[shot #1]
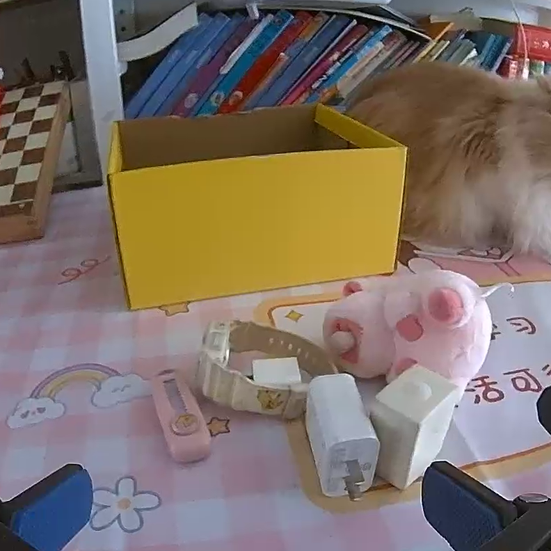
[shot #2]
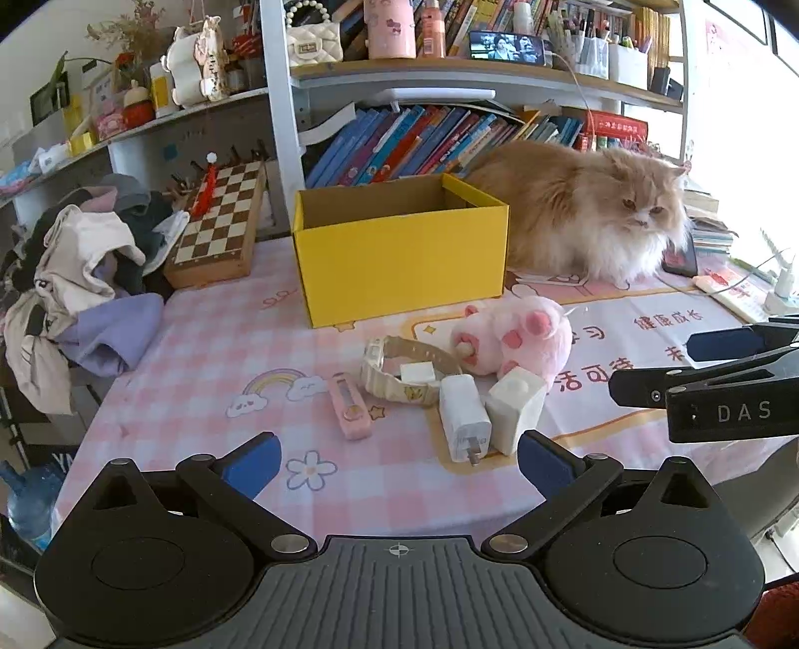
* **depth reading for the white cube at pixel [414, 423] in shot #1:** 24 cm
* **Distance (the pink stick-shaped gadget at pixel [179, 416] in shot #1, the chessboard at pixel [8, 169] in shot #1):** 43 cm
